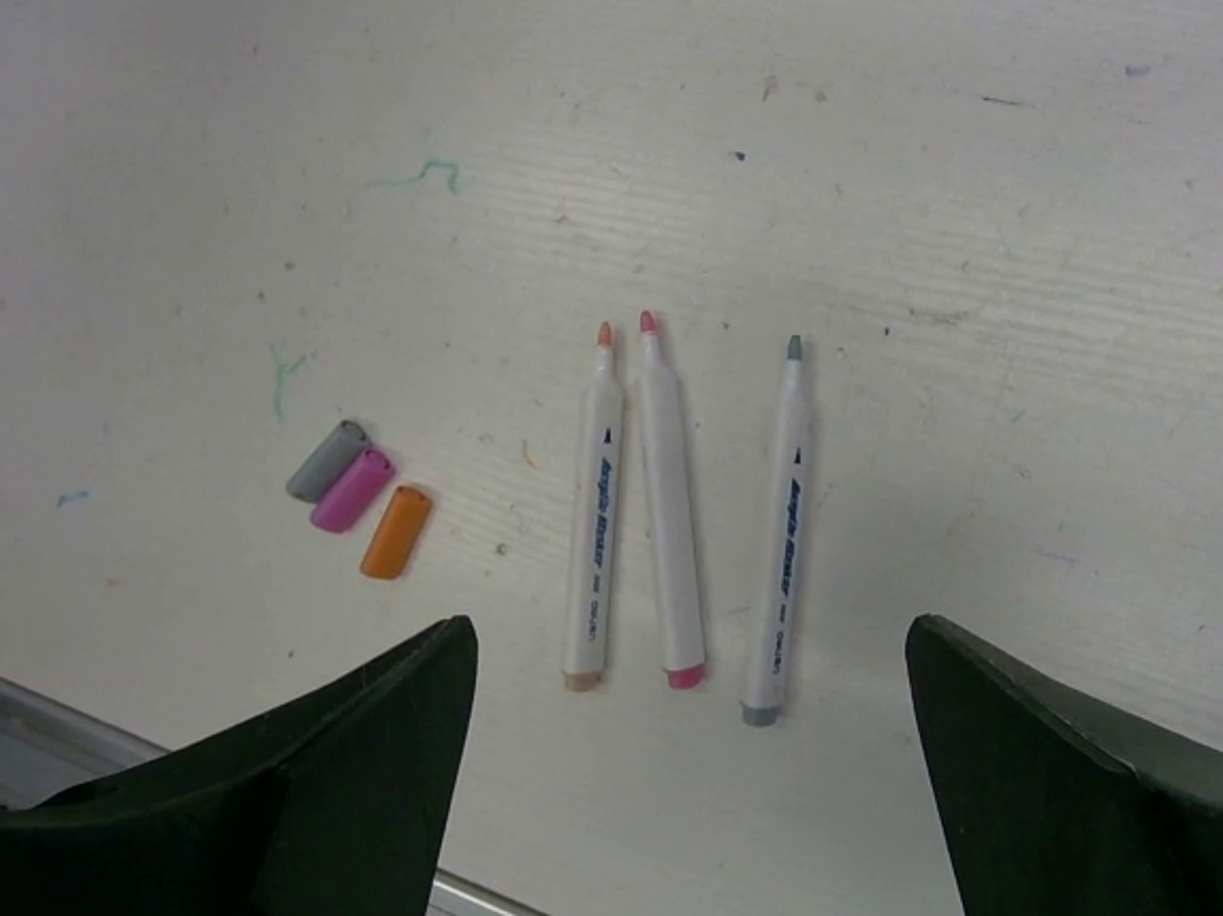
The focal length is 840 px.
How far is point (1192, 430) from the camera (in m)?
0.215
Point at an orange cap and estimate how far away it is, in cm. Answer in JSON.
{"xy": [408, 511], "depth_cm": 27.2}
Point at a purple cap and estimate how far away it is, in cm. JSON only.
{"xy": [370, 472], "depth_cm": 27.6}
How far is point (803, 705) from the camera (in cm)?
24.8
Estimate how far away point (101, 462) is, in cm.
31.5
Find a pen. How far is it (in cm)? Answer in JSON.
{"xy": [782, 522], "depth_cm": 24.5}
